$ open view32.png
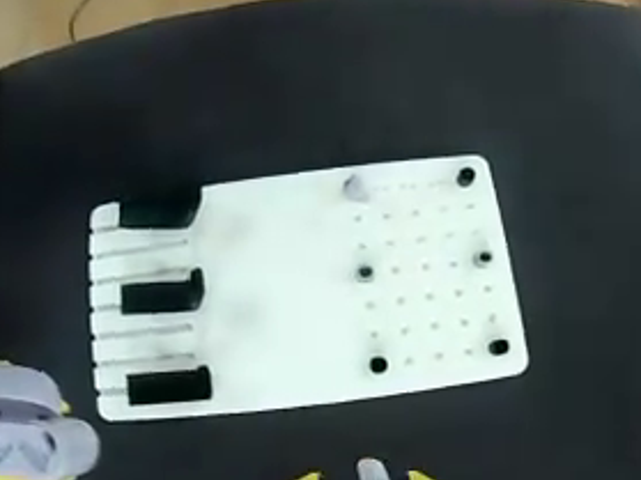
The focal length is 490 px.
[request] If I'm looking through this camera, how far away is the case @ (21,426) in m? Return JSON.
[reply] {"result_m": 0.142}
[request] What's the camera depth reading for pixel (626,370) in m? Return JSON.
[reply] {"result_m": 0.290}
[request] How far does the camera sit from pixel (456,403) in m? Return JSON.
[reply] {"result_m": 0.295}
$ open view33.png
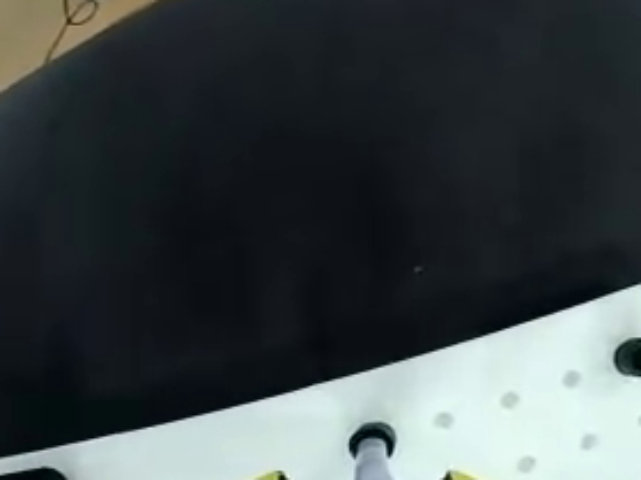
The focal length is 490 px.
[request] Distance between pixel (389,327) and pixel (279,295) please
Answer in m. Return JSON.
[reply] {"result_m": 0.036}
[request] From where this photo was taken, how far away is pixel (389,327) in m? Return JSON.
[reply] {"result_m": 0.143}
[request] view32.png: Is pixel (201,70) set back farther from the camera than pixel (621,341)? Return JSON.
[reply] {"result": true}
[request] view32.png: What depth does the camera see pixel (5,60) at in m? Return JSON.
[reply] {"result_m": 1.418}
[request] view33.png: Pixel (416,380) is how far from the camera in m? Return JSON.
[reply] {"result_m": 0.130}
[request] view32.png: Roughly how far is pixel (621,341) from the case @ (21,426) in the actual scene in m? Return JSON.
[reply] {"result_m": 0.362}
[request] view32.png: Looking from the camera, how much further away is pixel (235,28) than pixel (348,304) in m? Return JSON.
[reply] {"result_m": 0.086}
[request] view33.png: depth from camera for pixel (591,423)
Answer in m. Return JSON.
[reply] {"result_m": 0.116}
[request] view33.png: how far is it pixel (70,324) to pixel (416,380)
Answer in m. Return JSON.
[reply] {"result_m": 0.132}
